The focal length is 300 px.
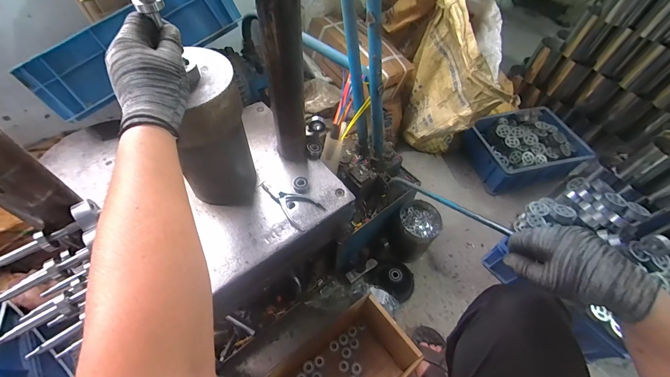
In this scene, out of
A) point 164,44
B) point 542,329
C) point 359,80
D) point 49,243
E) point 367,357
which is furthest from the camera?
point 367,357

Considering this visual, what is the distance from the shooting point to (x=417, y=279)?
3.286 ft

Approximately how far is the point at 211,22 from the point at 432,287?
97.7cm

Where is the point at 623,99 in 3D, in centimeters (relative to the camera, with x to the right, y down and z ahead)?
(117.6, -36.4, 122.7)

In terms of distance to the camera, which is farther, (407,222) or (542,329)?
(407,222)

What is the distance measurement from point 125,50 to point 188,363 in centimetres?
32.5

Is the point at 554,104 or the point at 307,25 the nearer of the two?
the point at 307,25

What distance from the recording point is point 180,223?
269 millimetres

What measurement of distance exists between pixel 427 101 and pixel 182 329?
3.671 feet

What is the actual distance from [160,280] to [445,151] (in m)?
1.305

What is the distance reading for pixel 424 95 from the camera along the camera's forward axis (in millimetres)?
1146

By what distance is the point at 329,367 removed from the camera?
2.684ft

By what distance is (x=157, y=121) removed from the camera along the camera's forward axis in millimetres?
322

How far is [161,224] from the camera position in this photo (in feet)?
0.822

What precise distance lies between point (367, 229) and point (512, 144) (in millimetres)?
783

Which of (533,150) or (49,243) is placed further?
(533,150)

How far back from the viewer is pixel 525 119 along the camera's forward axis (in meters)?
1.304

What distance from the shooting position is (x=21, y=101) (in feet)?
2.627

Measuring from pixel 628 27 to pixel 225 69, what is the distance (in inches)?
57.60

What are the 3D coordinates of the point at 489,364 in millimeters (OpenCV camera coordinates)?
(258, 294, 501)

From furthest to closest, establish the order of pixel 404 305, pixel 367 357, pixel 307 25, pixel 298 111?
1. pixel 307 25
2. pixel 404 305
3. pixel 367 357
4. pixel 298 111

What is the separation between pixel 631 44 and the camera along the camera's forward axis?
1.123 meters

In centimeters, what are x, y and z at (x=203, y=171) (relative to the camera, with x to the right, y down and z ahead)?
(-23.3, -3.0, 53.1)
